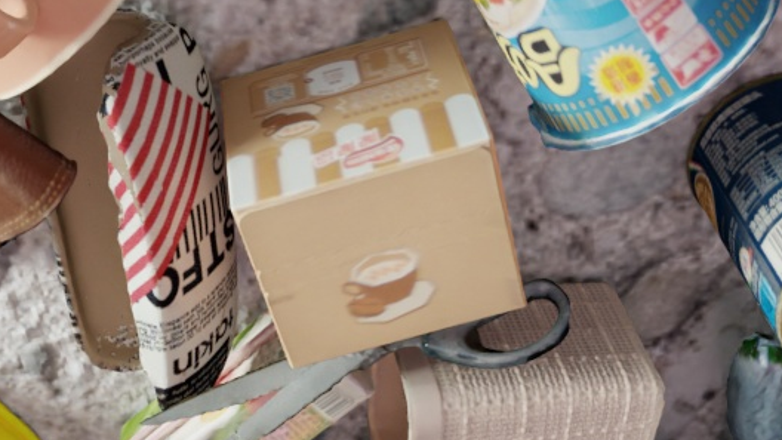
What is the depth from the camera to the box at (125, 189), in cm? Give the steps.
Edges: (115, 14), (196, 394)
Physical size across the view: about 15.3 cm
Size in pixels = sqrt((196 - 115)^2 + (394 - 14)^2) = 389 px
Focal length: about 1360 px
Distance from the camera = focal length * physical size / size in pixels = 1360 * 15.3 / 389 = 53.5 cm
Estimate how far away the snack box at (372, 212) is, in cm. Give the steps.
Edges: (328, 50), (408, 338)
Physical size across the view: about 11.3 cm
Size in pixels = sqrt((408 - 328)^2 + (338 - 50)^2) = 299 px
Distance from the camera = focal length * physical size / size in pixels = 1360 * 11.3 / 299 = 51.4 cm
